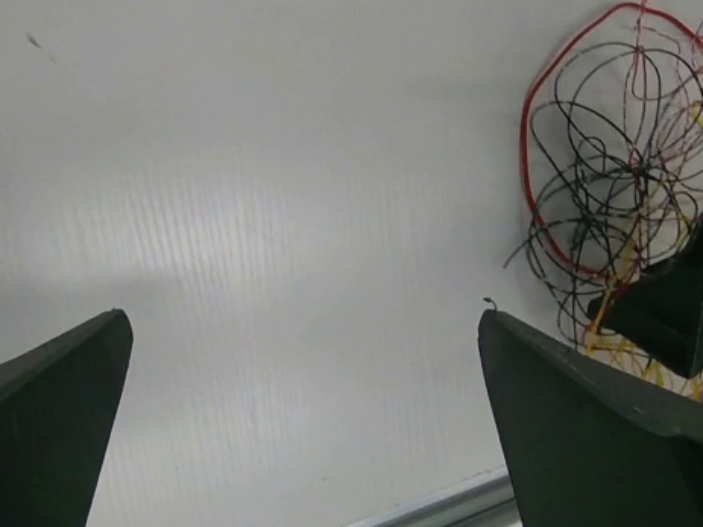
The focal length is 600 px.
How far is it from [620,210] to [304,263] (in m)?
0.26

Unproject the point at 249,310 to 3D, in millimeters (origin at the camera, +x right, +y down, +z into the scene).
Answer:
(-55, 25, 306)

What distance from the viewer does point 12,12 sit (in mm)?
245

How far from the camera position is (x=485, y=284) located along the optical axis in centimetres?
38.6

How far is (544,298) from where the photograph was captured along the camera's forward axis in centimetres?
41.3

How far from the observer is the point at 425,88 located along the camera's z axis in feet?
1.17

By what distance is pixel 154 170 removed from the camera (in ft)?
0.91

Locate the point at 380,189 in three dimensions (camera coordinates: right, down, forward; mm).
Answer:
(14, -42, 344)

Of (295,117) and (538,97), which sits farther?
(538,97)

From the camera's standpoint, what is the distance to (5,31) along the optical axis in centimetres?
24.4

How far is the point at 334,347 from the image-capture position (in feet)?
1.09

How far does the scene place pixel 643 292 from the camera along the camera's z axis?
1.233ft

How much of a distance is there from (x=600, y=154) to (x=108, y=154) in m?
0.34

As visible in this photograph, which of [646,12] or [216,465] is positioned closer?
[216,465]

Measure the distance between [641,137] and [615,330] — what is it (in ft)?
0.51

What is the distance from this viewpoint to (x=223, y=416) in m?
0.30

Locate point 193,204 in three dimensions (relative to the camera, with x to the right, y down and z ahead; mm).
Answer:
(-80, -29, 289)

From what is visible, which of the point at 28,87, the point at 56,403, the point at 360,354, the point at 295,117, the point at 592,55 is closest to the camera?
the point at 56,403

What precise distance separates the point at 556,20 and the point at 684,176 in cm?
16.8

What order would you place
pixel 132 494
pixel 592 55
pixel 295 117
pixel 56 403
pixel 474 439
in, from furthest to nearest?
pixel 592 55, pixel 474 439, pixel 295 117, pixel 132 494, pixel 56 403

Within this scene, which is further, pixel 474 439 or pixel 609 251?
pixel 609 251

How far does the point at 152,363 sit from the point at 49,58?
149 millimetres

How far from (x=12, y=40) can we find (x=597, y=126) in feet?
1.22
